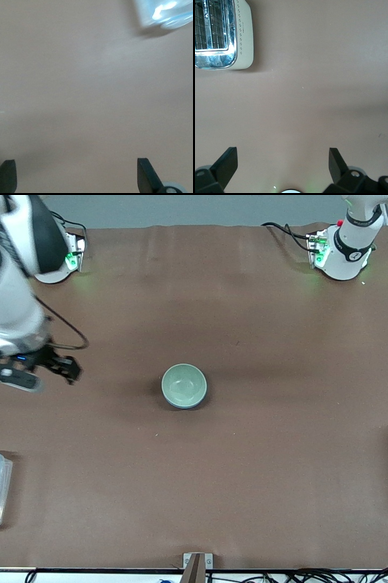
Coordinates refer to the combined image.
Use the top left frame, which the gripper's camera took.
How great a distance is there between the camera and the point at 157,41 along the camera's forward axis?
0.492 meters

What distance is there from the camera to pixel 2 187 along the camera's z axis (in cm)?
12.6

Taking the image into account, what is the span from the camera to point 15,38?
1.494ft

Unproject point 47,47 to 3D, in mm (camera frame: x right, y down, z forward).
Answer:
(-114, -114, 464)

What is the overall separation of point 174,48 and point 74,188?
410 millimetres

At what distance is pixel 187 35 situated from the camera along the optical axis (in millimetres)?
499

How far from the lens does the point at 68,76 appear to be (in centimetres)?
47.3

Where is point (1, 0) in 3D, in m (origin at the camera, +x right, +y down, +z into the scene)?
(-0.216, -0.218, 0.447)

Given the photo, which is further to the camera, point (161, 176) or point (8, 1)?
point (161, 176)

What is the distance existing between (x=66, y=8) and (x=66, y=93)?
19.8cm

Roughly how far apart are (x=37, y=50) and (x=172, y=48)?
322 millimetres

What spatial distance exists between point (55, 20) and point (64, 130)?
10.03 inches

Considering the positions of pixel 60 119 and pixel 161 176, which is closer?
pixel 60 119

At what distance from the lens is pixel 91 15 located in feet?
1.544

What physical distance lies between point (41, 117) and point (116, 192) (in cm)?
25.2

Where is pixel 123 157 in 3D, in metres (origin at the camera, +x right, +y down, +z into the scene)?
(0.065, 0.144, 0.497)

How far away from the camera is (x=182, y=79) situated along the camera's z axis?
0.503m

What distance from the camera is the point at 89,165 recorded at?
489 millimetres

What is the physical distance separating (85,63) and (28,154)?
0.811 feet

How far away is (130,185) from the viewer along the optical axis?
50.1 centimetres
